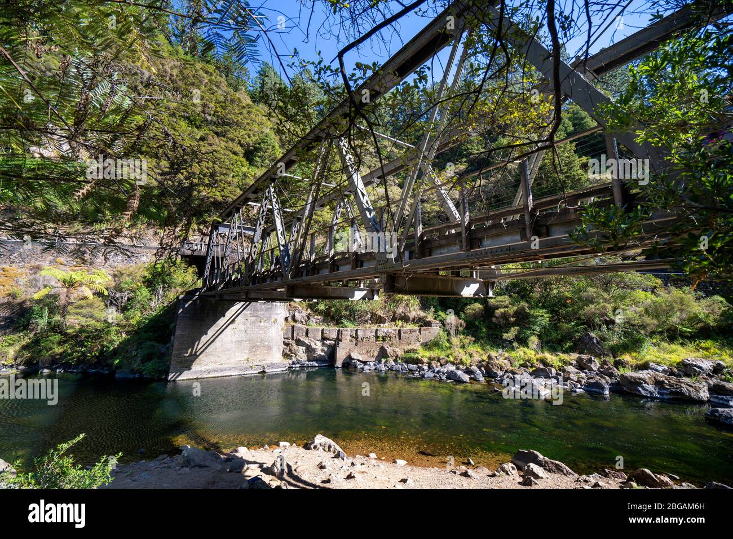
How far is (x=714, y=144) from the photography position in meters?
2.11

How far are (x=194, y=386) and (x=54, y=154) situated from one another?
49.8 feet

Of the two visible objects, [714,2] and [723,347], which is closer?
[714,2]

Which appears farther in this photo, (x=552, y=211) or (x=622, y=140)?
(x=552, y=211)

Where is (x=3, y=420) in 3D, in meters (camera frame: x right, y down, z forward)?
(-10.99, 4.56, 9.91)

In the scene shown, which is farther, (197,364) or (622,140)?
(197,364)

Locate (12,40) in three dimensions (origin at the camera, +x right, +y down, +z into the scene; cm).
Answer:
(-178, -116, 165)

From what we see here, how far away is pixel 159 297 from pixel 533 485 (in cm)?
2163

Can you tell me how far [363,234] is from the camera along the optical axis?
8508mm

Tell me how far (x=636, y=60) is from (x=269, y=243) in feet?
46.7

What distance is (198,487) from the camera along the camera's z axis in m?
5.41

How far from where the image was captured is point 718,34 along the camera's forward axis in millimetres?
1734

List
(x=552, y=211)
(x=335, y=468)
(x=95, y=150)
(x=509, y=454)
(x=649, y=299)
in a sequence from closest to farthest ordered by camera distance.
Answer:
(x=95, y=150)
(x=552, y=211)
(x=335, y=468)
(x=509, y=454)
(x=649, y=299)

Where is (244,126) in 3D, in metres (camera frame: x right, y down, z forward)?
(-9.06, -10.70, 24.41)

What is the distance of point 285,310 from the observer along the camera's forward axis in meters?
20.5

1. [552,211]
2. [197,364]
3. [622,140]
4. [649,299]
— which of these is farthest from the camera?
[649,299]

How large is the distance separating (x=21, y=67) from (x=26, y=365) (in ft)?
69.4

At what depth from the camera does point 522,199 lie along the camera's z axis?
4.47 meters

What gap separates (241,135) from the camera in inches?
941

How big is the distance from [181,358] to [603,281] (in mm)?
26441

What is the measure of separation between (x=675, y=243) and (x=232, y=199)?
1483 cm

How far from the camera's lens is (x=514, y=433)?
9711mm

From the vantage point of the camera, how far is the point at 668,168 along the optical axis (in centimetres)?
276
